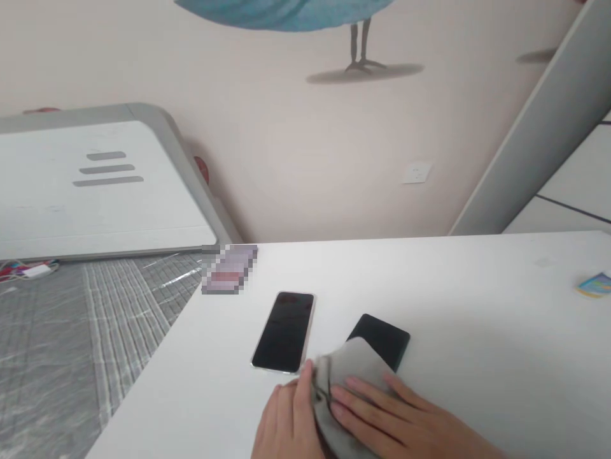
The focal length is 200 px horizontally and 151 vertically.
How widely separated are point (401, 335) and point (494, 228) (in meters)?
0.793

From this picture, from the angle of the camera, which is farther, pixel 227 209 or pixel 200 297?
pixel 227 209

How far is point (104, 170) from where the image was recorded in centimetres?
58.9

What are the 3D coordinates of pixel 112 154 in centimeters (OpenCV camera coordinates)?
(-51.8, -26.7, 55.5)

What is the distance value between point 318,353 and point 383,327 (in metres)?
0.109

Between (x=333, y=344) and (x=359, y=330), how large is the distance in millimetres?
48

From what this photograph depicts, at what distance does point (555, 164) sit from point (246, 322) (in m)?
0.942

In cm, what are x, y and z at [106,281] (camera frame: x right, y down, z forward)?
(-71.5, 24.7, 73.3)

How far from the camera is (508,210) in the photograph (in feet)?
2.332

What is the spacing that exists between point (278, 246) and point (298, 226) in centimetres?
28.6

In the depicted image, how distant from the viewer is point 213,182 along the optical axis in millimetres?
747

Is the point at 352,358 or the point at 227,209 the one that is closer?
the point at 352,358

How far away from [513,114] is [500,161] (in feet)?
1.130

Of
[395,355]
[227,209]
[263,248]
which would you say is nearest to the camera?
[395,355]

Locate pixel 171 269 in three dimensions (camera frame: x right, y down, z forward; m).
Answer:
(-0.494, 0.196, 0.747)

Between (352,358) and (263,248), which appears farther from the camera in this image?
(263,248)

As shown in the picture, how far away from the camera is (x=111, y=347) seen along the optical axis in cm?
50.5

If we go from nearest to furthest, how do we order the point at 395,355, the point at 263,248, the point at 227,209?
the point at 395,355, the point at 263,248, the point at 227,209

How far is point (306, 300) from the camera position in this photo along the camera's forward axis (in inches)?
14.13

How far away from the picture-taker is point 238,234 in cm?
85.1

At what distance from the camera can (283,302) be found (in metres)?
0.361

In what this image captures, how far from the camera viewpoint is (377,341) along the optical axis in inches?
11.11

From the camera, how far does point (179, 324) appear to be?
1.140 feet
